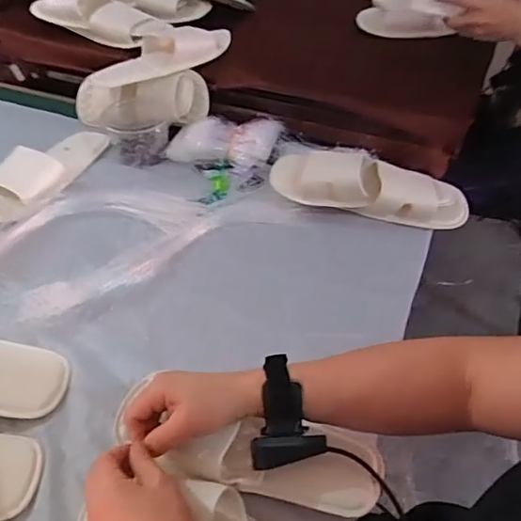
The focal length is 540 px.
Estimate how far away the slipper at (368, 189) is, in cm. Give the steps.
Opposite edges: (271, 167), (468, 207)
True size across the view: about 31.2 cm
Apparent size = sqrt((468 - 271)^2 + (207 - 167)^2) = 201 px
Distance from the camera = focal length * true size / apparent size = 540 * 31.2 / 201 = 83.8 cm
